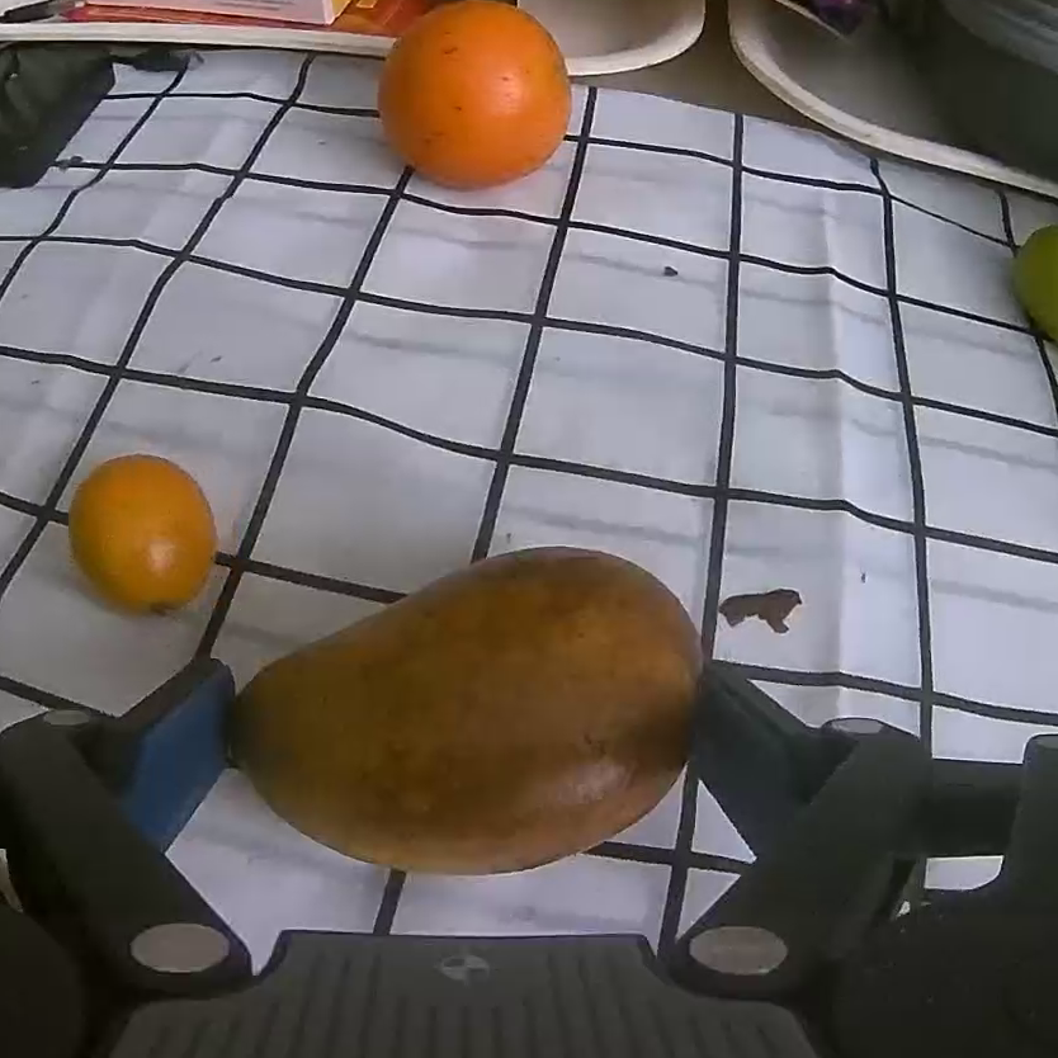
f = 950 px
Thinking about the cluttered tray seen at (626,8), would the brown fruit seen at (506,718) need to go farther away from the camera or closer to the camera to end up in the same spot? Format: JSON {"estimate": "farther"}
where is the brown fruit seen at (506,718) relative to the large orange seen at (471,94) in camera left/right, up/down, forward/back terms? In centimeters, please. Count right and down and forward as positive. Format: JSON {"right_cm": 0, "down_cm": 12, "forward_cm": -11}
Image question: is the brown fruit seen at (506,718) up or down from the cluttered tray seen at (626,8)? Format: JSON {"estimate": "down"}
